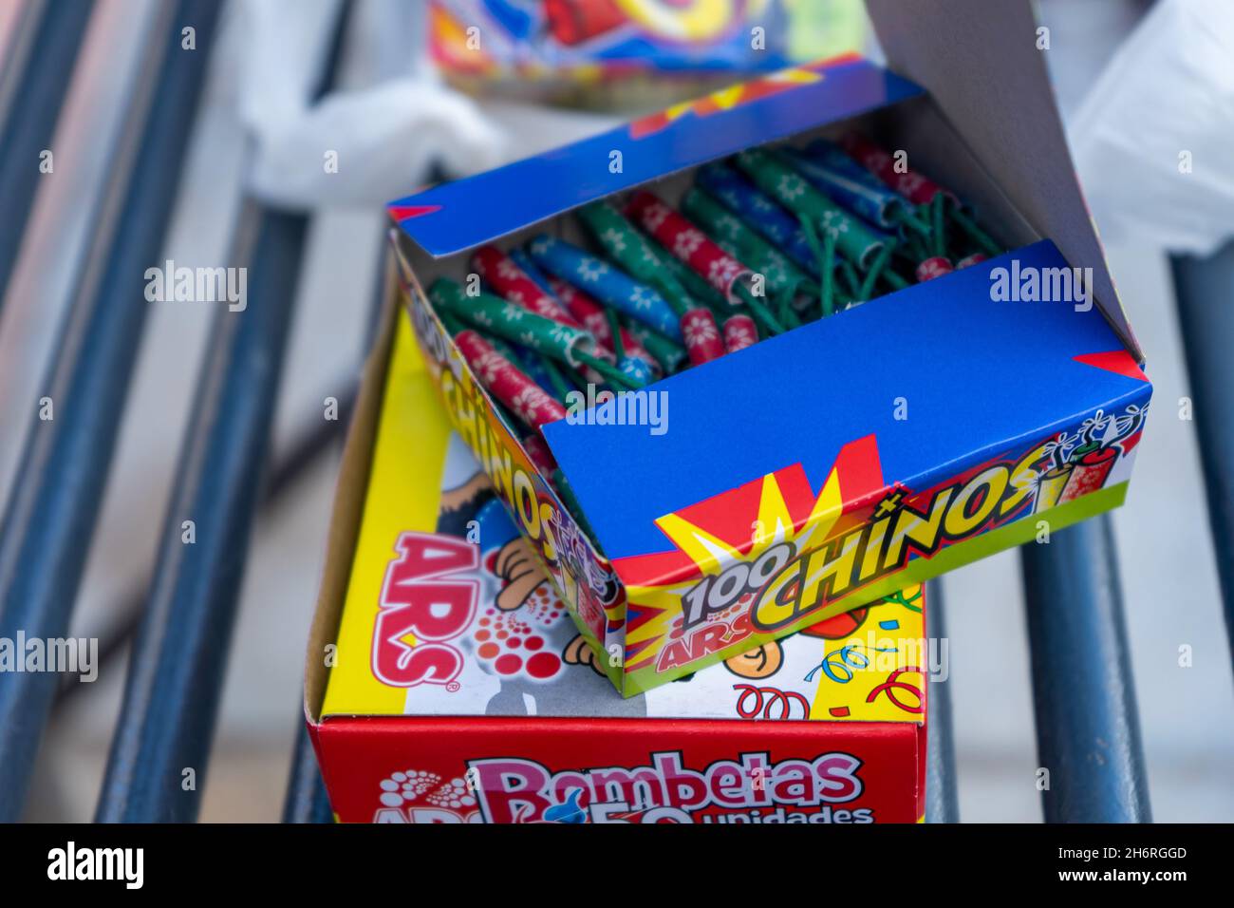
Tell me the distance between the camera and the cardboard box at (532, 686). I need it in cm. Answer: approximately 38.7 cm
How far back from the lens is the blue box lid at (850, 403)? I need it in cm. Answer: approximately 39.0 cm
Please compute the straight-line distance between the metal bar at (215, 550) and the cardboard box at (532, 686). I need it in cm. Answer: approximately 10.5 cm
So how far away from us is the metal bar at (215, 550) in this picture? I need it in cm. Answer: approximately 45.8 cm
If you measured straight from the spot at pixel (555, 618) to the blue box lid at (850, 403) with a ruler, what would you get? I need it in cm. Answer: approximately 7.2 cm
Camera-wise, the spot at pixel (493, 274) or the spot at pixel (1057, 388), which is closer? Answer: the spot at pixel (1057, 388)
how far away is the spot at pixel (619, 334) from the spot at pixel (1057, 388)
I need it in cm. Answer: approximately 9.7 cm
